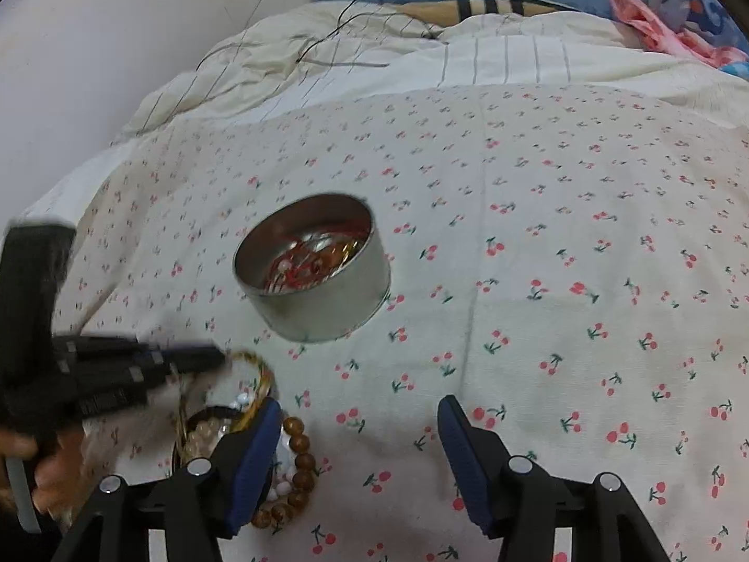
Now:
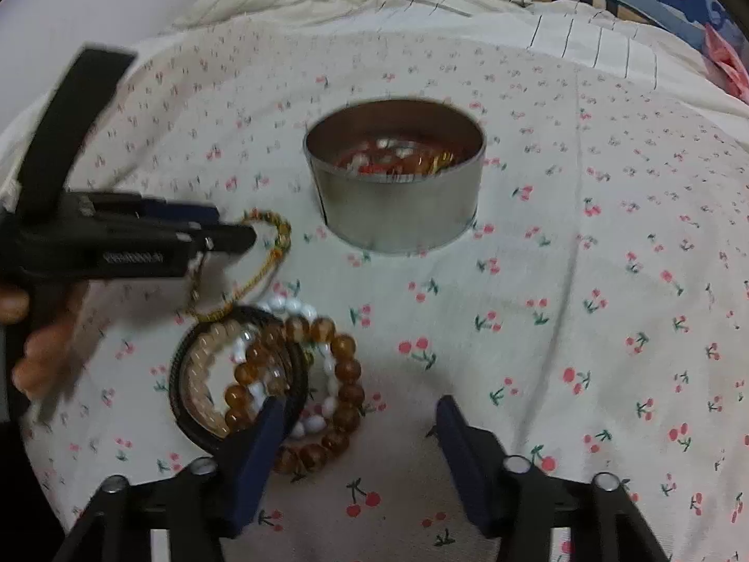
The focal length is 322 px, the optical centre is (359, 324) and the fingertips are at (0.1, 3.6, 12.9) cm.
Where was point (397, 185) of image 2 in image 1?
[308, 291]
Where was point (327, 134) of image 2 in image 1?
[253, 249]
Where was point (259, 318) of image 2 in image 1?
[231, 412]
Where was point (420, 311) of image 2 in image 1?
[347, 387]
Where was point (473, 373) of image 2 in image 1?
[397, 428]
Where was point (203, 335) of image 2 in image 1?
[192, 433]
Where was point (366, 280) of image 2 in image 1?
[303, 369]
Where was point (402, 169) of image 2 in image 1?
[322, 262]
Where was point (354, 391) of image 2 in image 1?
[305, 460]
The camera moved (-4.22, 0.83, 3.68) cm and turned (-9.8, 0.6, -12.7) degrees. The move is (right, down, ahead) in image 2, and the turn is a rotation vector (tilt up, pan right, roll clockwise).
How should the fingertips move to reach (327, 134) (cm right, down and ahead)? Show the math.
Match in image 1: (253, 249)
Lens distortion: large, but it has little effect on this depth
With the camera's turn undone = (253, 249) rotated by (9.8, -0.6, 12.7) degrees = (269, 164)
Disparity in x = 269 - 327 = -58 px
Pixels from centre = 269 - 359 = -90 px
Depth = (focal length · move right - pixels from centre · move ahead) / disparity = (322 · (-4.22) - (-90) · 3.68) / (-58) = (-1358.84 - (-331.2)) / (-58) = -1027.64 / (-58) = 17.7 cm
Right of the camera ≈ -2.0 cm
Down from the camera ≈ -11.9 cm
From the fingertips = (right, down, depth) - fingertips = (-2.0, -11.9, 17.7) - (0.1, 3.6, 12.9) = (-2.1, -15.5, 4.8) cm
Between the fingers? no
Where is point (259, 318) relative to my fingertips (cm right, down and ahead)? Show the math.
Match in image 1: (231, 412)
Lens distortion: too large to triangulate
Estimated depth ≈ 15.9 cm
Right of the camera ≈ -5.1 cm
Down from the camera ≈ -0.3 cm
From the fingertips = (right, down, depth) - fingertips = (-5.1, -0.3, 15.9) - (0.1, 3.6, 12.9) = (-5.2, -3.9, 3.0) cm
Between the fingers? no
